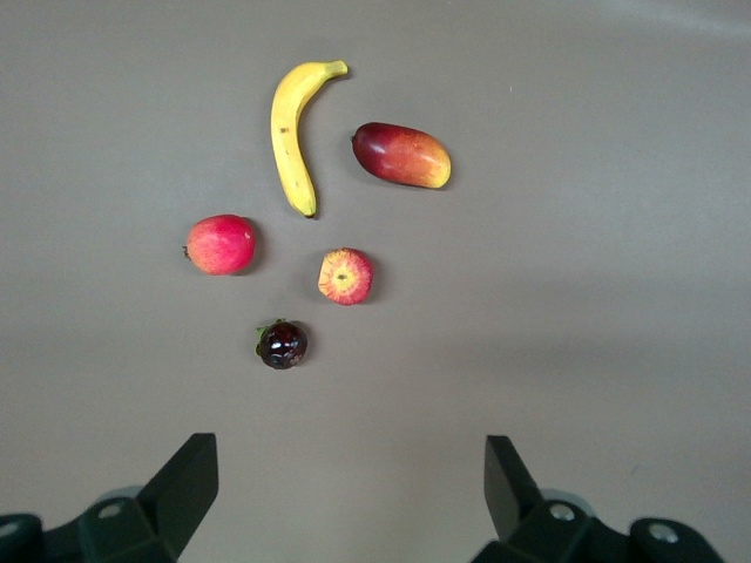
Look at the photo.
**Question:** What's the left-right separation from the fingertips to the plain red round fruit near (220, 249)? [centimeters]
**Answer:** Probably 17.7 cm left.

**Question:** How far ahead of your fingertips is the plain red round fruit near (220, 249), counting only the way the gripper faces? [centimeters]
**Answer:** 37.5 cm in the pointing direction.

